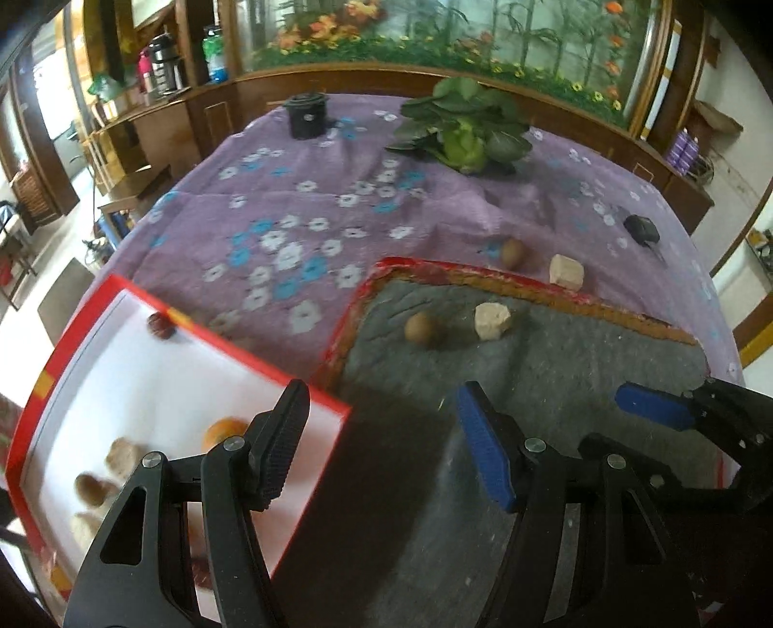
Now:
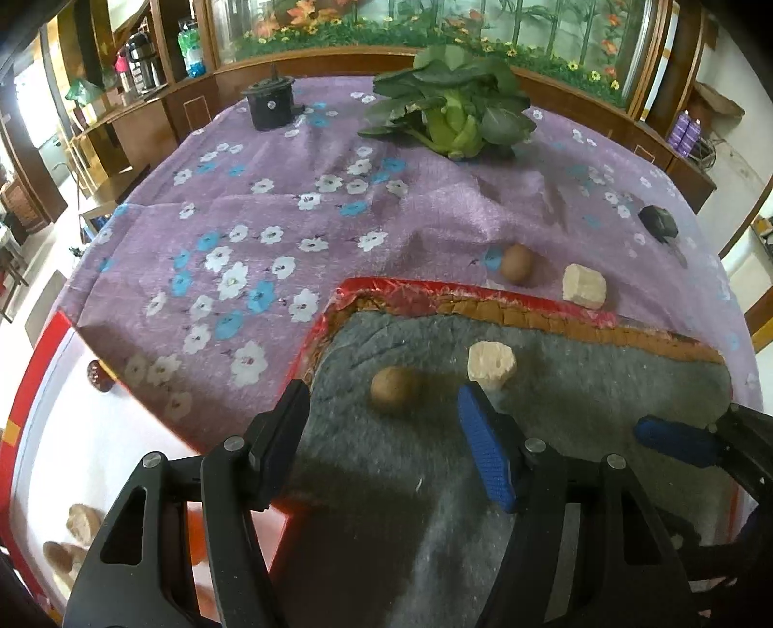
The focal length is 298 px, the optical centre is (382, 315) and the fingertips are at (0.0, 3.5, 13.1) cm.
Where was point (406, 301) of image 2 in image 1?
[428, 274]
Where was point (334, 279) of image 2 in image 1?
[373, 257]
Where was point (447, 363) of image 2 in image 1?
[459, 319]
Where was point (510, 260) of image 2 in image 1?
[507, 251]
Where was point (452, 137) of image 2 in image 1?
[463, 155]
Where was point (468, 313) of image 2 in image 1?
[475, 285]
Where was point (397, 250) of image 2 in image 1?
[421, 239]
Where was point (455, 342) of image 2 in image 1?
[465, 304]
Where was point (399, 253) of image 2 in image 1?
[422, 241]
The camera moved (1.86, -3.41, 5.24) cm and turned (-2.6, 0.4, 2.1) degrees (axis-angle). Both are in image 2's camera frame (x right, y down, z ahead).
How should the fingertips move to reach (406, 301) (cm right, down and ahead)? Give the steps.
In image 1: (428, 274)
Lens distortion: small
Without the rotation = (428, 274) rotated by (2.6, -0.4, -2.1) degrees = (424, 259)
Parallax in y = 259 - 301 = -42 px
Pixels from centre = 259 - 315 = -56 px
Depth = (focal length × move down - pixels from centre × move ahead) / parallax = (298 × (-3.41) - (-56) × 5.24) / (-42) = (-1016.18 - (-293.44)) / (-42) = -722.74 / (-42) = 17.2 cm
Right of the camera = (x - centre x) × depth / focal length = (406 - 382) × 17.2 / 298 = 1.4 cm
Down from the camera = (y - centre y) × depth / focal length = (301 - 315) × 17.2 / 298 = -0.8 cm
Offset = (right, down, depth) - fingertips = (1.4, -0.8, 17.2) - (0.0, 3.5, 13.1) = (1.4, -4.3, 4.1) cm
Between the fingers? no
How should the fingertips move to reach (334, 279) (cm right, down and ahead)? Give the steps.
In image 1: (373, 257)
Lens distortion: small
Without the rotation = (373, 257) rotated by (2.6, -0.4, -2.1) degrees = (368, 243)
Parallax in y = 243 - 279 = -36 px
Pixels from centre = 243 - 315 = -72 px
Depth = (focal length × move down - pixels from centre × move ahead) / parallax = (298 × (-3.41) - (-72) × 5.24) / (-36) = (-1016.18 - (-377.28)) / (-36) = -638.9 / (-36) = 17.7 cm
Right of the camera = (x - centre x) × depth / focal length = (334 - 382) × 17.7 / 298 = -2.9 cm
Down from the camera = (y - centre y) × depth / focal length = (279 - 315) × 17.7 / 298 = -2.1 cm
Offset = (right, down, depth) - fingertips = (-2.9, -2.1, 17.7) - (0.0, 3.5, 13.1) = (-2.9, -5.6, 4.6) cm
Between the fingers? no
